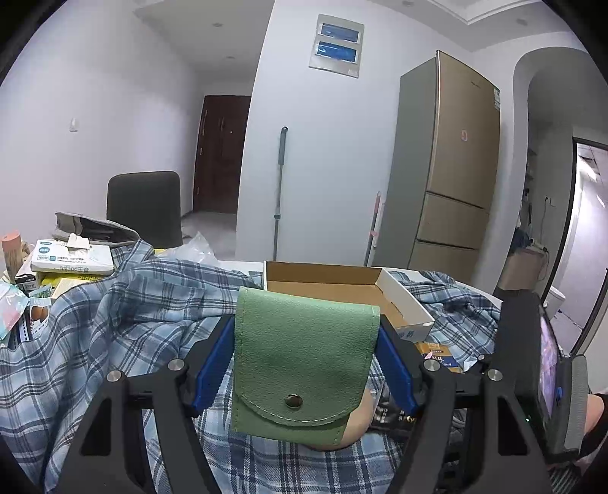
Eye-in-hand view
How far is the spot at (203,106) beyond the spot at (458,303) as seen from the camera? Answer: 2.78 m.
From this vantage point, how far off is the spot at (211,177)? Answer: 3.67 m.
Could you estimate how far the spot at (201,192) is from the camera? Answer: 3.74 m.
Compute the depth of the spot at (194,129) in camera coordinates. Answer: 3.17 m.
What depth would a depth sensor at the camera report for the spot at (422,388)? Answer: 0.06 m.
